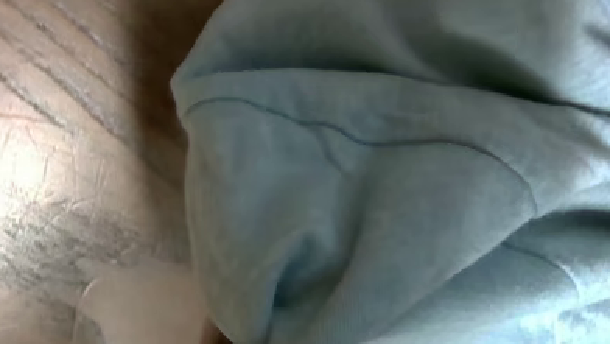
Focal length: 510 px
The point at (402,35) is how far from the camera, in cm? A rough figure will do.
Around 14 cm
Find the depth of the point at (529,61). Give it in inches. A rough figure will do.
Around 6 in
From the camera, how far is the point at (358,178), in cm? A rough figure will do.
Around 13 cm
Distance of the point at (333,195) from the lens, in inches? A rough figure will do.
Around 5 in
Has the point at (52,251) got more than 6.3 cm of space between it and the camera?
Yes
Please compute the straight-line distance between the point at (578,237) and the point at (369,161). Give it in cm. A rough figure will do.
Around 8 cm
